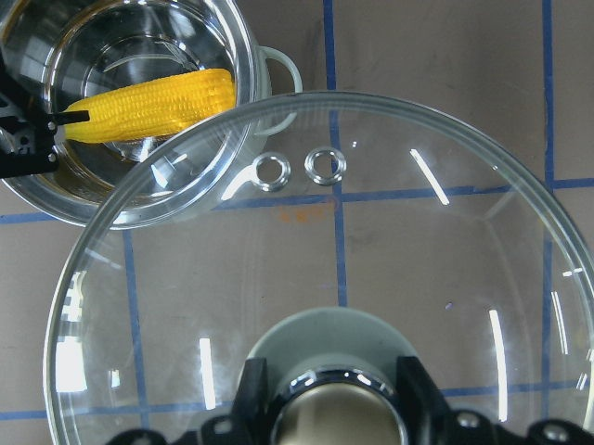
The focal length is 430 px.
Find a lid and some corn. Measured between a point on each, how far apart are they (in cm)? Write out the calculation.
Lid: pixel (378, 208), depth ≈ 46.7 cm
Corn: pixel (160, 107), depth ≈ 38.6 cm
Offset in the image plane ≈ 22.8 cm
Depth offset = 46.7 − 38.6 = 8.1 cm
Straight-line distance = √(offset in the image plane² + depth offset²) = √(22.8² + 8.1²) = 24.2 cm
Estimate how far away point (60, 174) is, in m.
0.391
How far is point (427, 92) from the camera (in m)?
0.468
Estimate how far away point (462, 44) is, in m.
0.462
